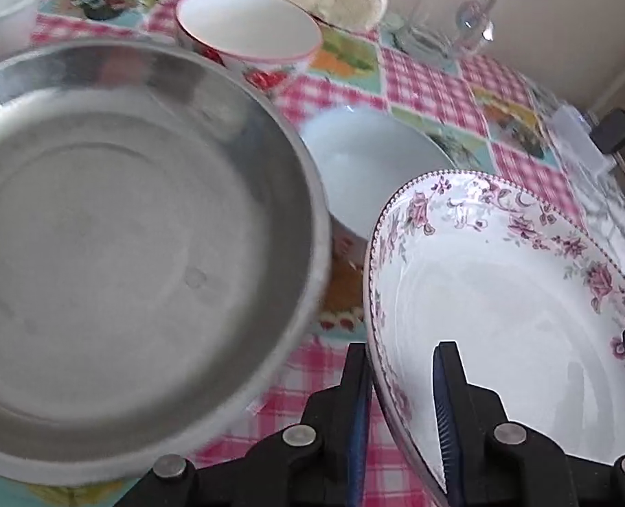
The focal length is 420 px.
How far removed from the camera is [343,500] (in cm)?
6.6

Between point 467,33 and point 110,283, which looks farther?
point 467,33

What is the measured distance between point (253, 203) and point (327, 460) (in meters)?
0.161

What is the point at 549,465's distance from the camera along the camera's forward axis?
0.060 metres

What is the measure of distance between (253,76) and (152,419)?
210 millimetres

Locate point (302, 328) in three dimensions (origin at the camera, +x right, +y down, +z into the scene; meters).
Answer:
(-0.004, 0.029, 0.162)

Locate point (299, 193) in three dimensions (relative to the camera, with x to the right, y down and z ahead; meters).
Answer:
(-0.007, -0.029, 0.205)

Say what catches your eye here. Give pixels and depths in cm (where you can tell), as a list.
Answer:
- glass mug (448, 16)
- pale blue bowl (366, 160): 27.6 cm
- strawberry-patterned bowl (249, 30): 31.9 cm
- large steel plate (84, 256): 17.8 cm

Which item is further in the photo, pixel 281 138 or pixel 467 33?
pixel 467 33

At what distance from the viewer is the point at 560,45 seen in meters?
0.567

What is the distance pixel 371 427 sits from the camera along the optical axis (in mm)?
207

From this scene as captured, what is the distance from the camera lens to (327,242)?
0.189 meters

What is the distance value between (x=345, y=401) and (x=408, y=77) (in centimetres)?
40.8

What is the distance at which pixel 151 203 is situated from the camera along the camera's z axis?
8.08 inches

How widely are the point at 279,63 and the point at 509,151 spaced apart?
289 mm

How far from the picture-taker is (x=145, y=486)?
6.7 centimetres

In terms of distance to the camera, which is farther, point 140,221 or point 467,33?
point 467,33

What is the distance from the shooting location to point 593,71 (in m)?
0.592
